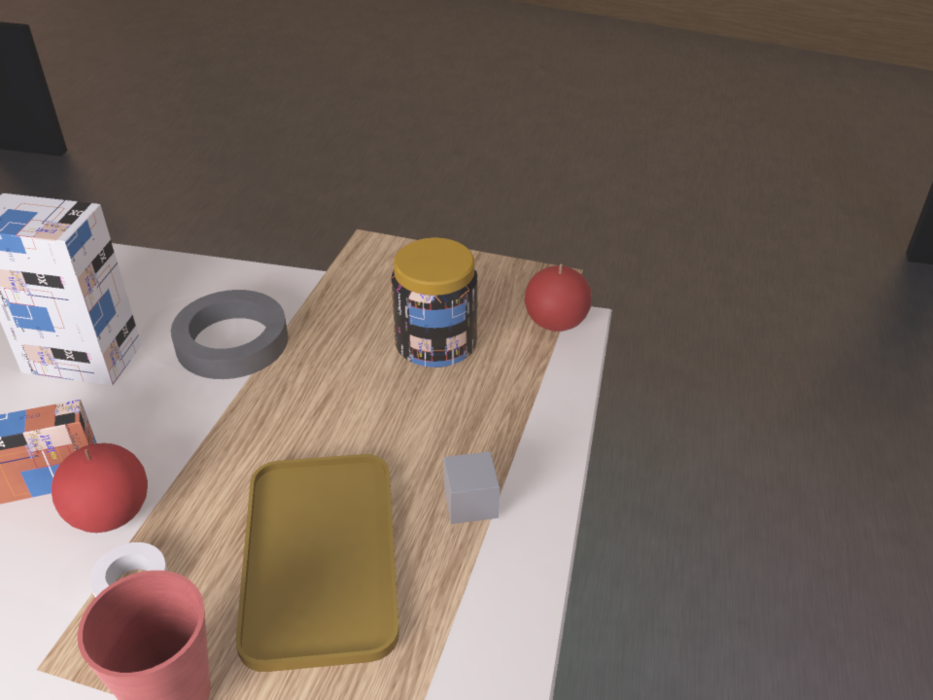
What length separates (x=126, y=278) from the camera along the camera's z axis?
997mm

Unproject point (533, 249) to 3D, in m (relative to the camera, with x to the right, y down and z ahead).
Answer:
(0.164, -0.248, 2.277)

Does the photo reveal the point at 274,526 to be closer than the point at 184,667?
No

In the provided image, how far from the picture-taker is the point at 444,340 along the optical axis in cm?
86.1

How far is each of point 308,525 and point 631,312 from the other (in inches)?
57.27

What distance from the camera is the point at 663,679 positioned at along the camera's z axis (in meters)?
1.406

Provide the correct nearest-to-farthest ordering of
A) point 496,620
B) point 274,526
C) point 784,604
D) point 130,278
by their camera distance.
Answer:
point 496,620
point 274,526
point 130,278
point 784,604

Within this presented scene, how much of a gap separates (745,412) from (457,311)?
1161 mm

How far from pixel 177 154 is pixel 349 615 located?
222.0 centimetres

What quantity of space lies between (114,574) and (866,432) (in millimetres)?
1523

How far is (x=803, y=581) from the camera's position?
1541mm

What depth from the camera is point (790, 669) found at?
4.657 ft

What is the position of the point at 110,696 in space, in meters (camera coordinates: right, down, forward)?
(-0.243, 0.237, 0.632)

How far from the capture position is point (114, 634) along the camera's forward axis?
0.606m

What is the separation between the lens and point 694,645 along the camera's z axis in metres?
1.451

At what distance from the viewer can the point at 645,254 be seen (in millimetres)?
2263

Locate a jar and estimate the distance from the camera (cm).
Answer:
[434,302], 83.1 cm
